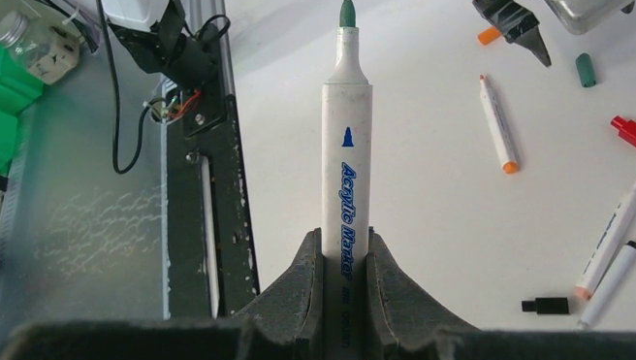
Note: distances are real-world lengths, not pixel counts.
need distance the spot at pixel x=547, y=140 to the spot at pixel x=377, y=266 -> about 32.0 centimetres
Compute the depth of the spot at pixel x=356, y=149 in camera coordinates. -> about 10.9 centimetres
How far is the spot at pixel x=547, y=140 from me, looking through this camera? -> about 36.0 centimetres
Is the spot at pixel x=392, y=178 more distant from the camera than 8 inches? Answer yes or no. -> yes
